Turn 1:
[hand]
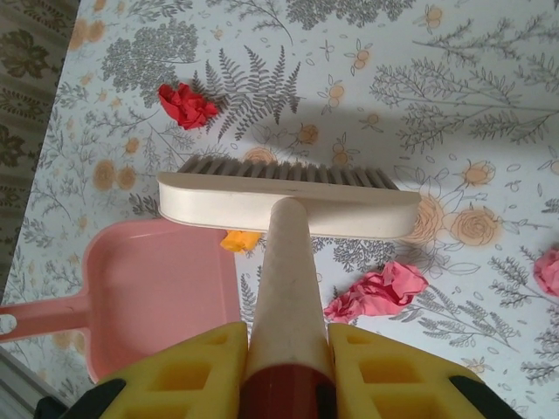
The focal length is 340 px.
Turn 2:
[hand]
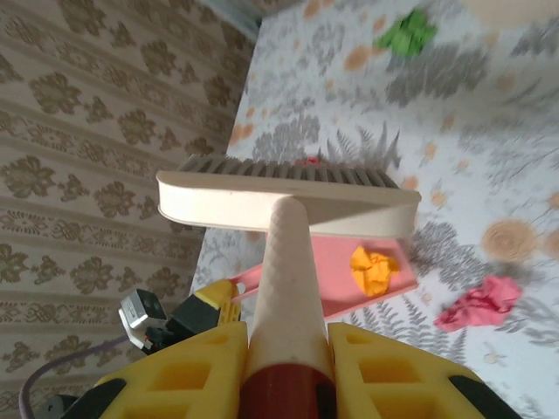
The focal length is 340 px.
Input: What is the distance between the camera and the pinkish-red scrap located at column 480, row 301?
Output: 30.1 centimeters.
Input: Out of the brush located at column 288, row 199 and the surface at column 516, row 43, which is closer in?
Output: The brush located at column 288, row 199.
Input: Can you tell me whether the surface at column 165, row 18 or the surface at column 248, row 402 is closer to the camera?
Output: The surface at column 248, row 402.
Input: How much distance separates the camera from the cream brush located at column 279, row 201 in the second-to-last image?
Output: 18.1 centimeters.
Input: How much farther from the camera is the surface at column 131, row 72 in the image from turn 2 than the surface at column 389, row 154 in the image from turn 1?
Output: 34.5 centimeters.
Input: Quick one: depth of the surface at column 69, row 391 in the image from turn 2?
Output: 59.4 centimeters.
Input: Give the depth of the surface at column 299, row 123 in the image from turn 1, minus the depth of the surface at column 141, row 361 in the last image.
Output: 24.0 centimeters.
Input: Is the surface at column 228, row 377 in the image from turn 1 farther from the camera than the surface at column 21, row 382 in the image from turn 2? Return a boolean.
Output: False
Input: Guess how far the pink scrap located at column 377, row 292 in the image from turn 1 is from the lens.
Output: 25.4 centimeters.
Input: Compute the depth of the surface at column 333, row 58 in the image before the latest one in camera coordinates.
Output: 30.4 centimeters.
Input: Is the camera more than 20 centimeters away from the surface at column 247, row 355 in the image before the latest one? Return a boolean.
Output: False
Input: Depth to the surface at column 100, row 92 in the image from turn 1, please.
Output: 43.7 centimeters.
